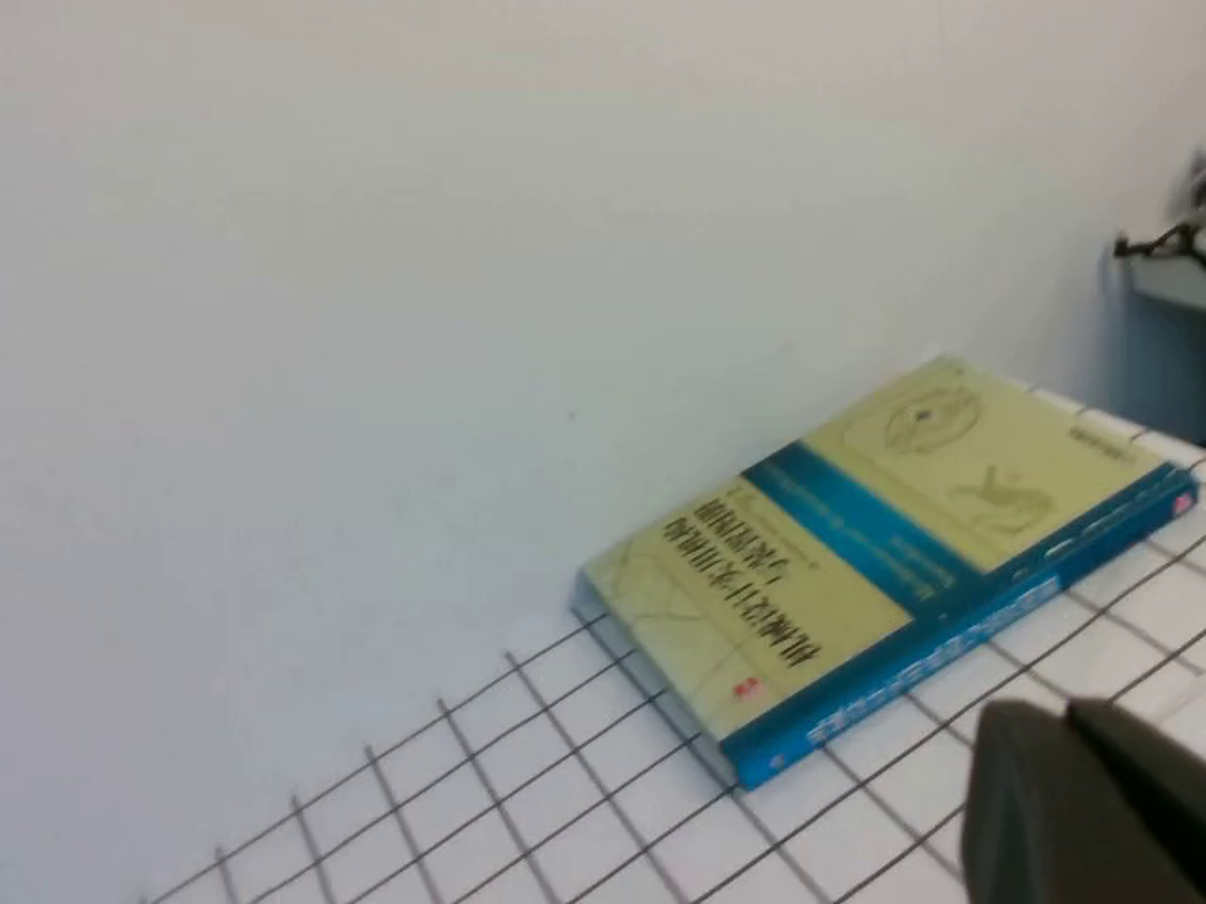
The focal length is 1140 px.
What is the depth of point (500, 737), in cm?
62.8
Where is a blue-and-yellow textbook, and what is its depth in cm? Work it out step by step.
Location: (877, 547)
Opposite edges: (665, 679), (1075, 417)
Size in pixels = √((1075 - 665)² + (679 - 417)²) = 487 px
Actual size ≈ 27.0 cm
Distance from the camera = focal length × actual size / size in pixels = 1140 × 27.0 / 487 = 63.2 cm
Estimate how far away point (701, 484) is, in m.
0.688
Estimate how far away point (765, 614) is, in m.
0.591
